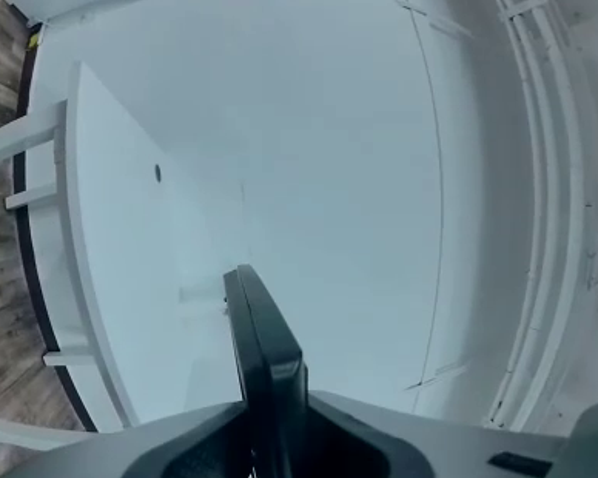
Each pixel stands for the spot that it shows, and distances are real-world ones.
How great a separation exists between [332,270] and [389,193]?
50.7cm

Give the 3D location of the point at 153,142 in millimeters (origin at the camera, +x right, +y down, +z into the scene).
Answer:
(-512, -366, 737)

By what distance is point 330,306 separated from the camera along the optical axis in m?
1.152

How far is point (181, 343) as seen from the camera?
31.18 inches

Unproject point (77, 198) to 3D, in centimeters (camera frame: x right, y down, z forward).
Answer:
(-34.5, -8.0, 28.1)

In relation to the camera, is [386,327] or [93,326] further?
[386,327]

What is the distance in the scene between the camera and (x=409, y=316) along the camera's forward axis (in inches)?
52.12

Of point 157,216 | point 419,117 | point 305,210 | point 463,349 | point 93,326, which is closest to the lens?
point 93,326

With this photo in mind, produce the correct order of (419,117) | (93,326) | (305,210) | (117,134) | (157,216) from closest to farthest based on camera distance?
1. (93,326)
2. (117,134)
3. (157,216)
4. (305,210)
5. (419,117)

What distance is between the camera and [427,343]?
1407 millimetres

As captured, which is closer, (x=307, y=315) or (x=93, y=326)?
(x=93, y=326)

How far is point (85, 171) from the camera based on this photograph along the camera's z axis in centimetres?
30.1

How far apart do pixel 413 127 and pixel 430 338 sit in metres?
1.333

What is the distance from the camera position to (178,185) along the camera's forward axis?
902 millimetres

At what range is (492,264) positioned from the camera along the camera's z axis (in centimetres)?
155.9

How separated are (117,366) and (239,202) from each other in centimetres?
78.0

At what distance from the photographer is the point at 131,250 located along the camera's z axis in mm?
483

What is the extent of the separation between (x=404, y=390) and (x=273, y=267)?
1348mm

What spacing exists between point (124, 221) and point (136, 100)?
0.726 metres

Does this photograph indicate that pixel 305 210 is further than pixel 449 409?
No

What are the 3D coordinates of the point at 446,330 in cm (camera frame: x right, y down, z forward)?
(107.2, 61.9, 145.7)

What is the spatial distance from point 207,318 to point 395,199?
112.2cm

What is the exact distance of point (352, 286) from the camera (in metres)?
1.180
